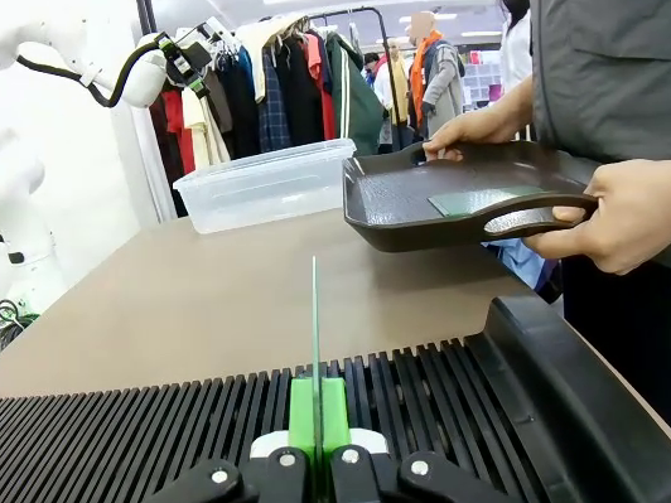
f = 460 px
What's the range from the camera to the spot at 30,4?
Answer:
72 cm
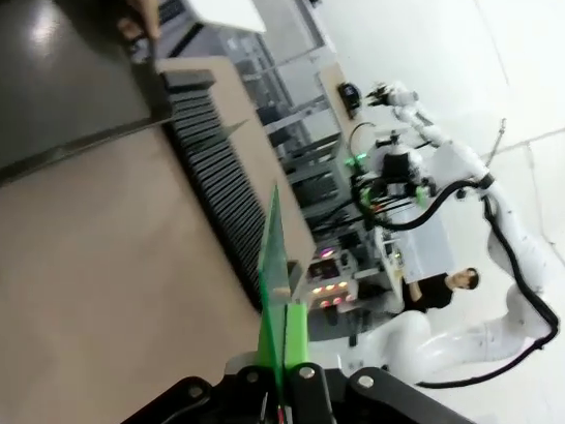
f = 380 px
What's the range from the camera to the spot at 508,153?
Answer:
378 cm
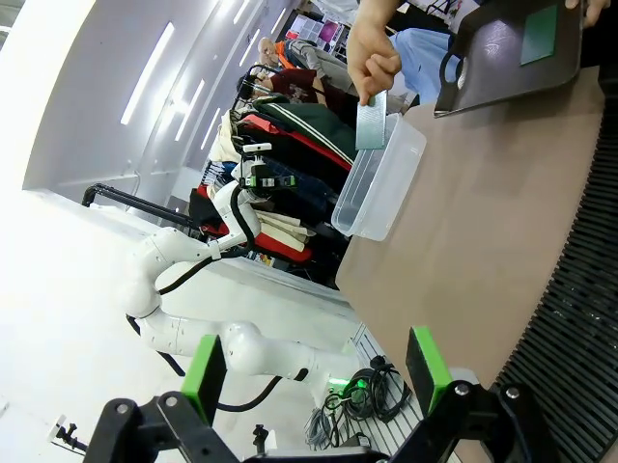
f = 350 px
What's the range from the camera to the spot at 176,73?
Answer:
373 cm
